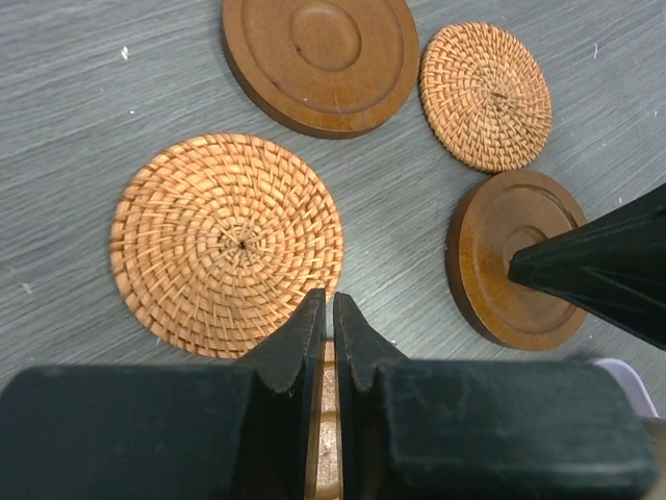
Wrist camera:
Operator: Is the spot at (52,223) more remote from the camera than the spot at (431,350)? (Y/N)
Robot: N.
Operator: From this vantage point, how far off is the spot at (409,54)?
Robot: By my estimate, the spot at (409,54) is 228 mm from the camera.
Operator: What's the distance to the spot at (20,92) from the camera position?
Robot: The distance between the lens and the spot at (20,92) is 171 mm.
